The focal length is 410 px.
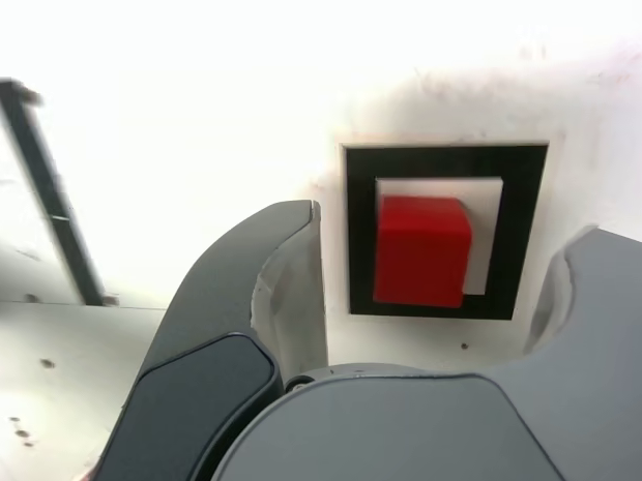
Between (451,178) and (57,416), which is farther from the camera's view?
(57,416)

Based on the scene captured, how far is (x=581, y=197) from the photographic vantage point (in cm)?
20.2

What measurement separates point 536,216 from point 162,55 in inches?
8.09

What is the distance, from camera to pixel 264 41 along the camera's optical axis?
18.7cm

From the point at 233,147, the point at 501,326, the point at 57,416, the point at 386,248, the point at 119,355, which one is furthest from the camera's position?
the point at 57,416

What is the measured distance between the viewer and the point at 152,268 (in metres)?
0.259

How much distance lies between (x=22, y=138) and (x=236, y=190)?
0.128 meters

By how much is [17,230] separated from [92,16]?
151mm

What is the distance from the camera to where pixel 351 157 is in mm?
207

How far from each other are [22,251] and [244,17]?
0.711ft

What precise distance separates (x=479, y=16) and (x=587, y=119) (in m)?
0.069

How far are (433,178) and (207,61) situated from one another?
0.126 meters

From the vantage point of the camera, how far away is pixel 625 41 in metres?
0.169

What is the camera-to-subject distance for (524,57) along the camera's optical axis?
0.176m

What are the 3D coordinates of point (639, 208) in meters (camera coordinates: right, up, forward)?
(0.158, 0.016, 0.201)

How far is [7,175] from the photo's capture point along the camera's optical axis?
24.0 centimetres

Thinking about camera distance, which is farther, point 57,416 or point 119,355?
point 57,416

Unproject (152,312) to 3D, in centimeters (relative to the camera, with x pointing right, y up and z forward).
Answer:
(-11.7, -5.0, 27.7)

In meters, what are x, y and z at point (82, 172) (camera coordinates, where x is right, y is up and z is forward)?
(-0.139, 0.040, 0.232)

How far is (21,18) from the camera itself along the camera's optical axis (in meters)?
0.196

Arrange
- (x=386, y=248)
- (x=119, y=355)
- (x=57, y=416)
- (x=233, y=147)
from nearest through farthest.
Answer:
(x=386, y=248) → (x=233, y=147) → (x=119, y=355) → (x=57, y=416)

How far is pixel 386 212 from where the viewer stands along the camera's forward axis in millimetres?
198

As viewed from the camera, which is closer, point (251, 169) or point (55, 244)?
point (251, 169)
